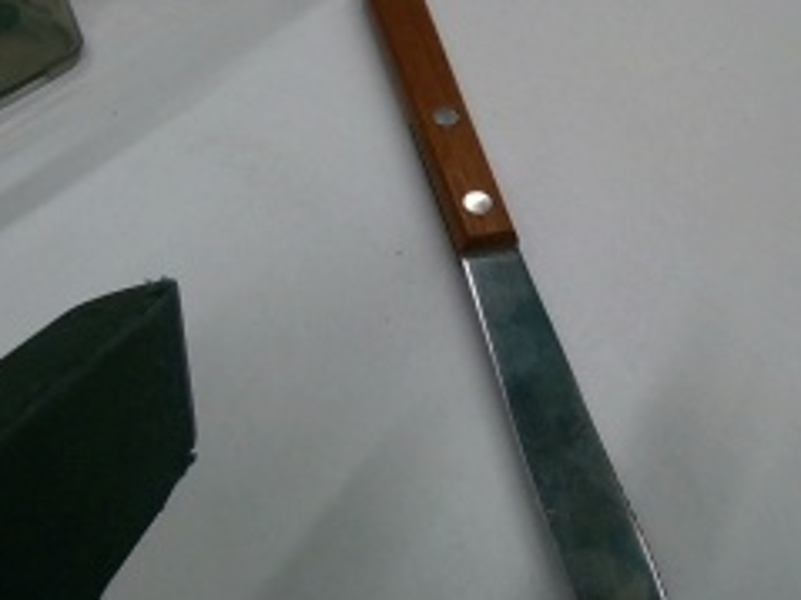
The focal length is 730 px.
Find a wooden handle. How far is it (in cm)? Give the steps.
Location: (440, 129)
Endpoints: (410, 121), (460, 102)
Apparent span = √((460 − 410)² + (121 − 102)²) = 53 px
Actual span ≈ 1.3 cm
Distance from the camera = focal length × actual span ÷ apparent span = 730 × 1.3 ÷ 53 = 17.9 cm
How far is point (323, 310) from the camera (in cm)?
14.7
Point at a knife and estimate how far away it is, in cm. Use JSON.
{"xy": [594, 531], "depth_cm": 12.2}
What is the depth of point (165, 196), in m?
0.160
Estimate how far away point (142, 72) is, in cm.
18.2
